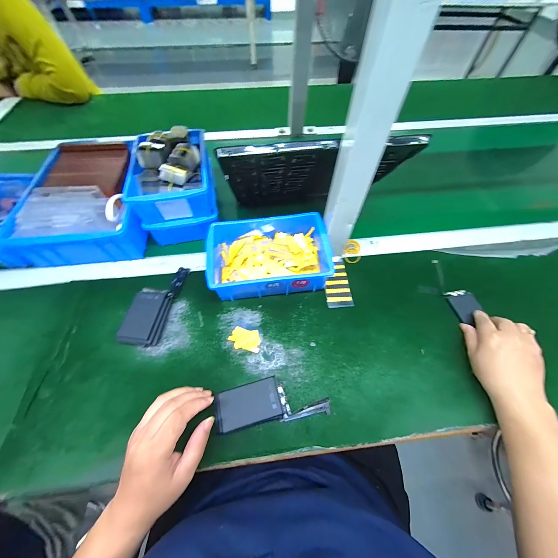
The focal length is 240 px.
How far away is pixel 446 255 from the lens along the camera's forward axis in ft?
1.399

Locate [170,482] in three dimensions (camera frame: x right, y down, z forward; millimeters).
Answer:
(-104, 196, 227)

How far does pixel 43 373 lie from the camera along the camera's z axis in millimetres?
346

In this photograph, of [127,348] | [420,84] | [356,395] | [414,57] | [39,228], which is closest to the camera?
[414,57]

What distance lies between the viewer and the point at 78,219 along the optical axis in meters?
0.423

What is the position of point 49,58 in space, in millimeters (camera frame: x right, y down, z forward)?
(-690, -662, 712)

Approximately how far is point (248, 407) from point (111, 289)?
320 mm

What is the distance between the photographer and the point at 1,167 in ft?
2.580

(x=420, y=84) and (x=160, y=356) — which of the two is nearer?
(x=160, y=356)

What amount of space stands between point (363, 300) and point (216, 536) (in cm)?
34.4

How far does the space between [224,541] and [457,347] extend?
15.16 inches

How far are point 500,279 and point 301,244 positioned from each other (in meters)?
0.373

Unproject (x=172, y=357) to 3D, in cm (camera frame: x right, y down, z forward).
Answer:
(-16.3, 12.0, 36.3)

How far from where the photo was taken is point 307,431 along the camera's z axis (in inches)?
12.32

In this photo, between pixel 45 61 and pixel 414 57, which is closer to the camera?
pixel 414 57

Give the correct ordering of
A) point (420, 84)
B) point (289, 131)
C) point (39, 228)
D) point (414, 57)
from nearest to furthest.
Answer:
1. point (414, 57)
2. point (39, 228)
3. point (289, 131)
4. point (420, 84)

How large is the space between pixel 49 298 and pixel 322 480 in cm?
51.6

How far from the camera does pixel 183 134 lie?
0.456 m

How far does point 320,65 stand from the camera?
0.583 metres

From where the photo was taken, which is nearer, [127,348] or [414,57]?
[414,57]

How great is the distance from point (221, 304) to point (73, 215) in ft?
1.026

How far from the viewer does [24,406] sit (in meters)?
0.323

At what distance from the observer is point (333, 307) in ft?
1.329
